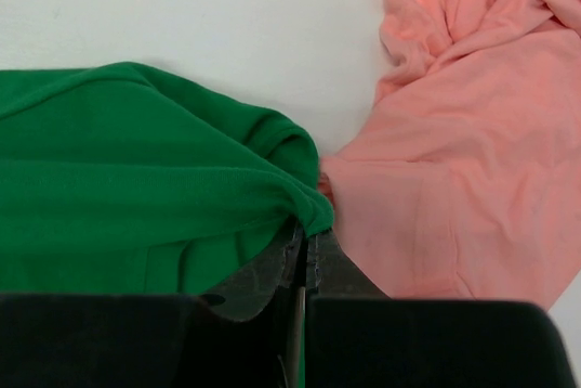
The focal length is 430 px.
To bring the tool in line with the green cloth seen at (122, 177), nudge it left.
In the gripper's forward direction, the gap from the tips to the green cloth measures 0.035 m.
